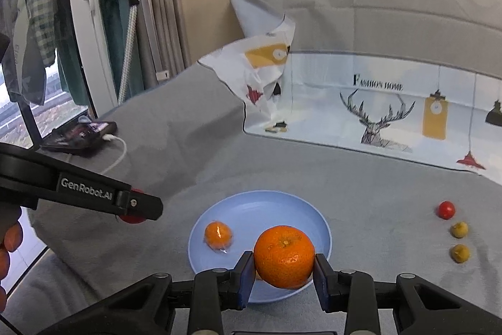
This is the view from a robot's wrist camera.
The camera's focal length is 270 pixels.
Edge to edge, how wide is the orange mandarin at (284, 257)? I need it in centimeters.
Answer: 3 centimetres
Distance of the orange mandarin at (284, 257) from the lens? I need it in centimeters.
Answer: 13 centimetres
